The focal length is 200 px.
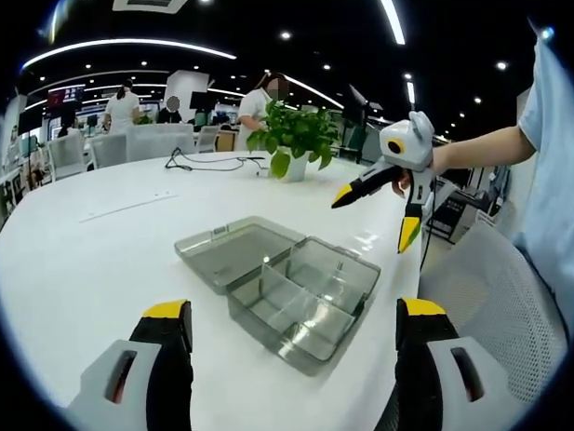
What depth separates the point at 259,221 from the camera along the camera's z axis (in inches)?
13.63

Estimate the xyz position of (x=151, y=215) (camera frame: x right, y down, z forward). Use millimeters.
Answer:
(-292, 0, 349)

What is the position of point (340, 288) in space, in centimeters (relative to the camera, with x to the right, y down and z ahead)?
(7.6, 10.3, 25.8)

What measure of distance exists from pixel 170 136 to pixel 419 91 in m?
4.946

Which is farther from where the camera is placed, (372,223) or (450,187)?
(450,187)

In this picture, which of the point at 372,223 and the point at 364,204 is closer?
the point at 372,223

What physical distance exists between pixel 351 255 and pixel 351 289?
2.00 inches

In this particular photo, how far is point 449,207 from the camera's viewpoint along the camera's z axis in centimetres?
231.7

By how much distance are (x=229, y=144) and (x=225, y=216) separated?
4.039 m

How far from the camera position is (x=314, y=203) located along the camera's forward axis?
0.567m

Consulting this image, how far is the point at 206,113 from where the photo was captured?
3260 millimetres

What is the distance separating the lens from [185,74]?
12.210 feet

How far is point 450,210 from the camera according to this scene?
231.8 centimetres

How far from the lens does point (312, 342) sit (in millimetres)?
175

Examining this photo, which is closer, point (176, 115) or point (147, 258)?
point (147, 258)

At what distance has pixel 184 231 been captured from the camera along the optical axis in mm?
325

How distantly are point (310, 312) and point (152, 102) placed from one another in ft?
20.415

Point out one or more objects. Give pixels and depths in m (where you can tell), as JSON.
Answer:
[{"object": "mesh chair", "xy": [492, 302]}, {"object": "box", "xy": [301, 295], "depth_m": 0.192}]
